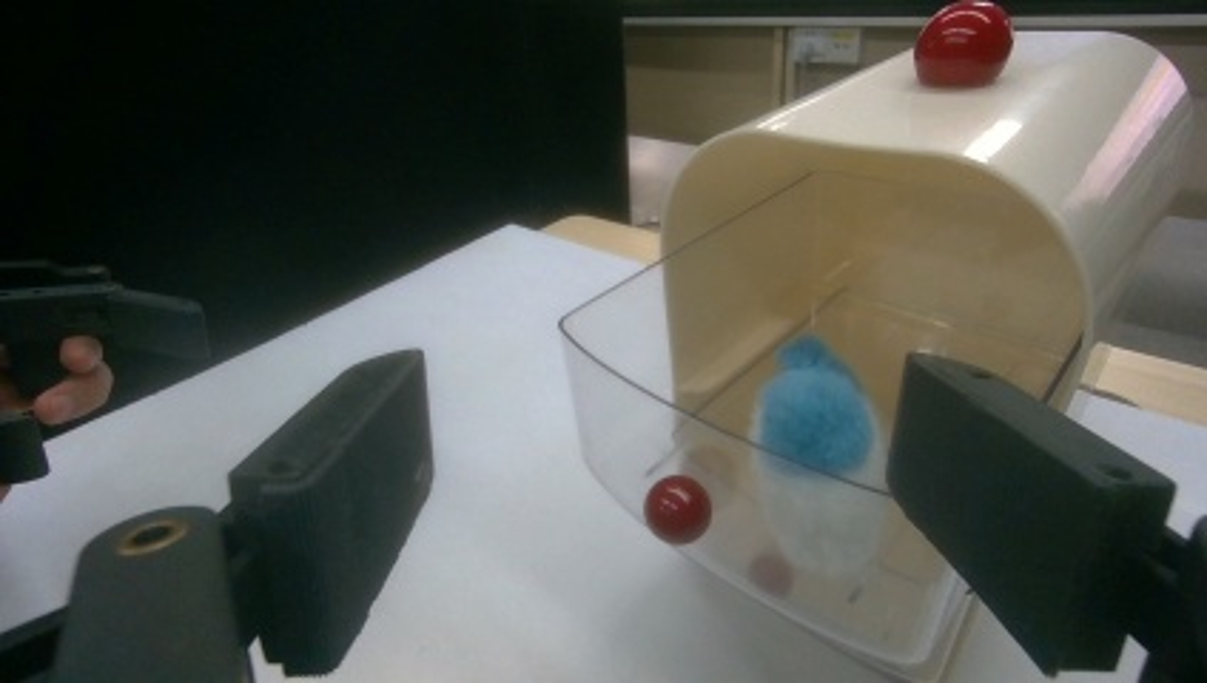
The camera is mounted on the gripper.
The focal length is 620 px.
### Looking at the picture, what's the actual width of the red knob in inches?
0.6

